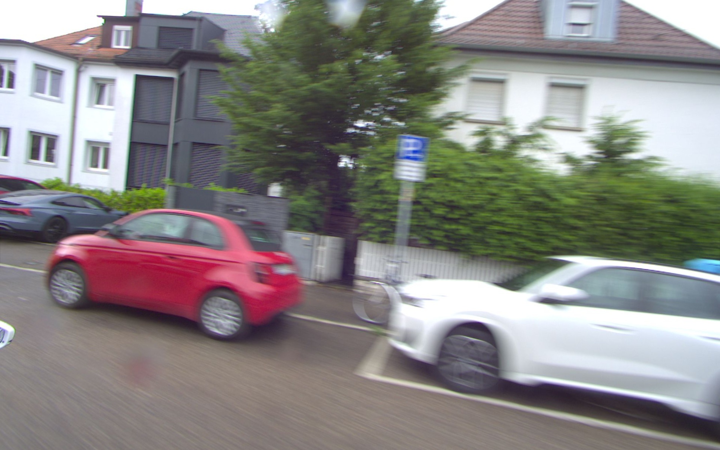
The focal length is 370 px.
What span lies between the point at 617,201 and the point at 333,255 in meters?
6.26

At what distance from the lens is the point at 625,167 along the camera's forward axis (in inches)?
336

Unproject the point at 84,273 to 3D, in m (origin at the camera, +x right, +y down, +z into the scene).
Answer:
(-3.63, 0.49, 4.86)

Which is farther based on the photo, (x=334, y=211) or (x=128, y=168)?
(x=128, y=168)

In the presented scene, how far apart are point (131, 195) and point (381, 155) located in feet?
37.5

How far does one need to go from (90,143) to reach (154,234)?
17871 millimetres

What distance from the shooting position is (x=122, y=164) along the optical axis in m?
18.2

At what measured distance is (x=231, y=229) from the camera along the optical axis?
15.8 ft

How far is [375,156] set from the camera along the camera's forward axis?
8.30 meters

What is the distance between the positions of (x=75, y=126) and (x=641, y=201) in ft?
74.7

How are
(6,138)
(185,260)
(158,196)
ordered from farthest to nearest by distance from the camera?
(6,138)
(158,196)
(185,260)

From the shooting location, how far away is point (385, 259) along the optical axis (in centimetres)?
863

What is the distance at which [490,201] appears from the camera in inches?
307

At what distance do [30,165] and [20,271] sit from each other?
14594 mm

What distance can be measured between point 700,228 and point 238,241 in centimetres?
847

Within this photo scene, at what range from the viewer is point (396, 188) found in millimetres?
8076

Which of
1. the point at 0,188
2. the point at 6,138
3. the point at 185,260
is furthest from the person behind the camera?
the point at 6,138

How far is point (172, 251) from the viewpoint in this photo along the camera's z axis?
474 cm

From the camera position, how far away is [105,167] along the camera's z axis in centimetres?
2105

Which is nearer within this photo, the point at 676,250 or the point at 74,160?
the point at 676,250

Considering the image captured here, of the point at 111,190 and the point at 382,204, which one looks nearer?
the point at 382,204

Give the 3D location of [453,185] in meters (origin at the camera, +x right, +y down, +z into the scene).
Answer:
(1.93, -1.01, 7.81)

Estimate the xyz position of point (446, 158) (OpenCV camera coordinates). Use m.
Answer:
(1.88, -1.63, 8.17)
